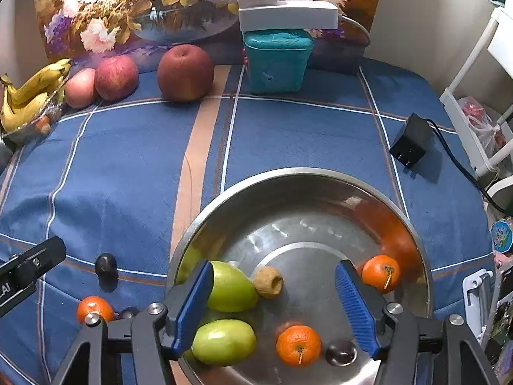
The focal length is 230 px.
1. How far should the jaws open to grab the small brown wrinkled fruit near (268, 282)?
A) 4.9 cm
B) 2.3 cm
B
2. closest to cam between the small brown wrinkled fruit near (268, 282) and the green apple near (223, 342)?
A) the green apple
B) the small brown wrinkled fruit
A
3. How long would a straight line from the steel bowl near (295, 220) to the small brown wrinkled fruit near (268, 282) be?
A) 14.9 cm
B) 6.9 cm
B
